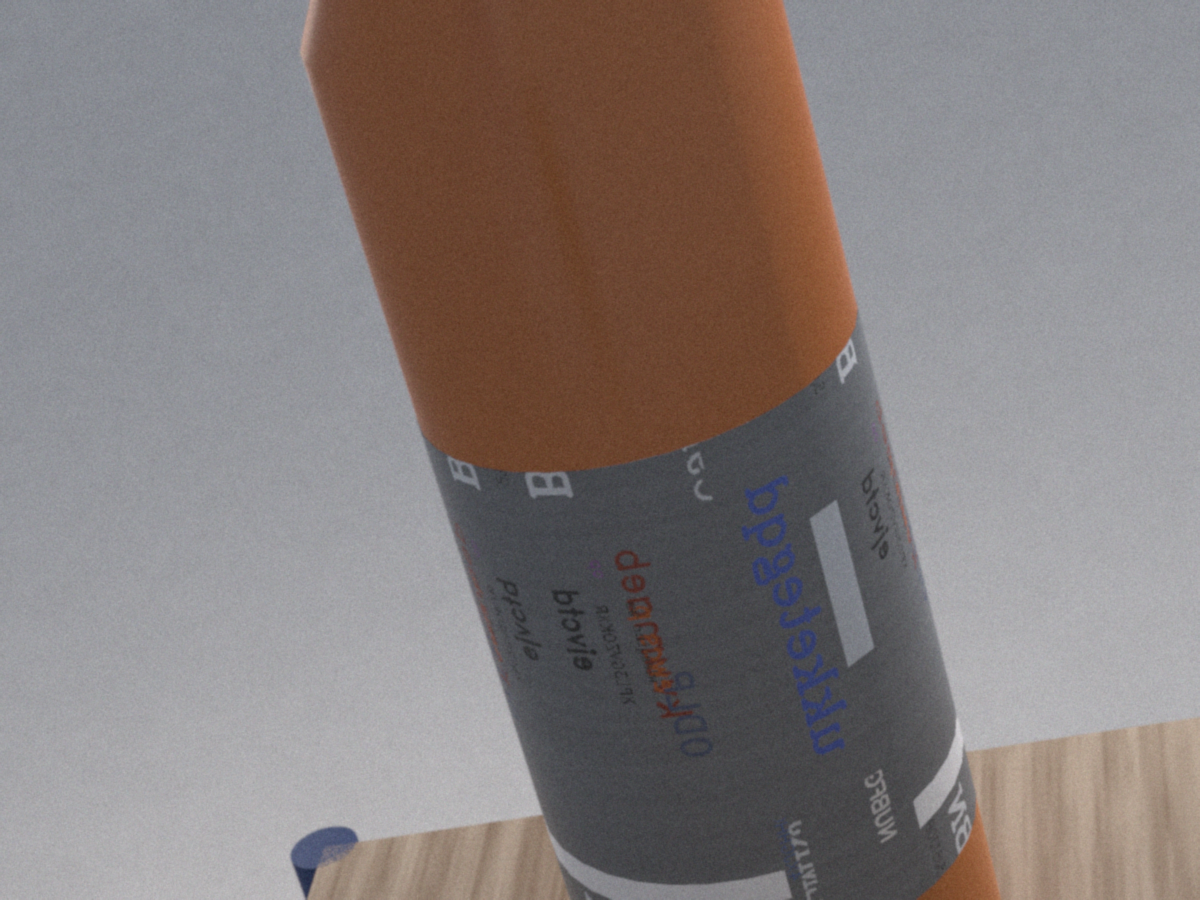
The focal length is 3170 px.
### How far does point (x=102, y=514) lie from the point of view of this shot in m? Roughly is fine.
1.7

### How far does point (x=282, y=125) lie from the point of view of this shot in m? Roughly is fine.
2.2

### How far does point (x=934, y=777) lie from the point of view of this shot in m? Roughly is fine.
0.6

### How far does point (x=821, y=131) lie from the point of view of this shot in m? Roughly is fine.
2.0

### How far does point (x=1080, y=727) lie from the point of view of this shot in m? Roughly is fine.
1.3

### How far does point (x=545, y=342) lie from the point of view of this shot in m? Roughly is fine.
0.6

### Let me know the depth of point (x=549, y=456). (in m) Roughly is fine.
0.6

